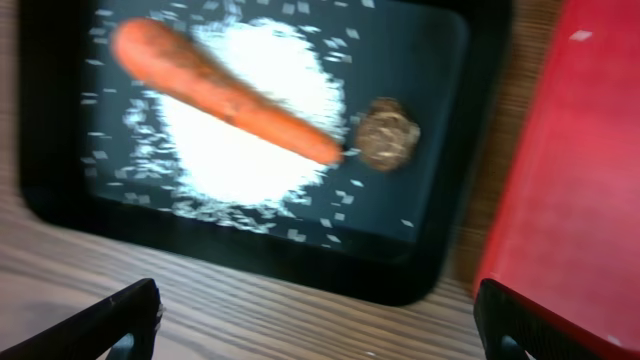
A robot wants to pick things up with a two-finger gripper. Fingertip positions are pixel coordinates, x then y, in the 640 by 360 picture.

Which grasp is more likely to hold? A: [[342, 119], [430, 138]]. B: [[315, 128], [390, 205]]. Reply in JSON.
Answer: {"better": "A", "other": "slips"}

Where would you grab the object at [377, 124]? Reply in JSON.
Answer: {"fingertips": [[344, 96], [424, 172]]}

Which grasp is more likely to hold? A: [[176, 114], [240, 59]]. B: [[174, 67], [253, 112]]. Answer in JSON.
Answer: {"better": "A", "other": "too_narrow"}

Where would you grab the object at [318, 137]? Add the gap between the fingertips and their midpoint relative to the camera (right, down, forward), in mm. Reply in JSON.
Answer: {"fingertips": [[223, 136], [258, 70]], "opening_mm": 48, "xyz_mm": [-51, -49, 207]}

